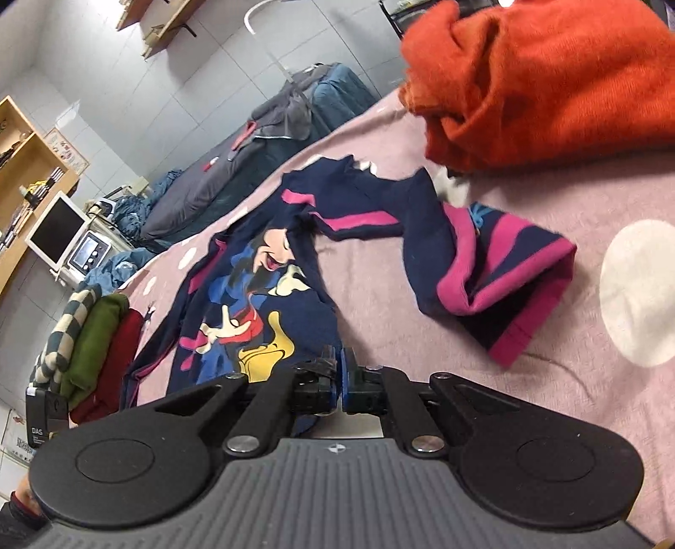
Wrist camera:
**How far from the camera would you say the crumpled orange garment at (549,76) is? Report lengths in mm. Reply in plain English. Answer absent if you can't see it.**
The camera sees the crumpled orange garment at (549,76) at a depth of 111 mm.

**Tell me whether the surface at (228,113) is closer to the camera than the surface at (78,241).**
no

